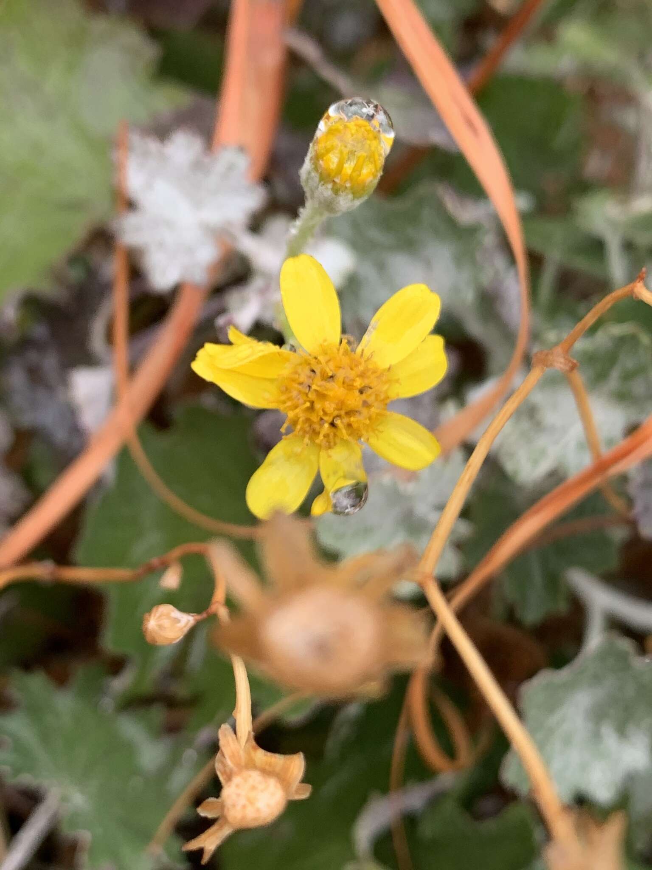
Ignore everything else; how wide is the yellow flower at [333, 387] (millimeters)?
24 millimeters

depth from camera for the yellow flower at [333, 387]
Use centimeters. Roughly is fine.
10 centimeters

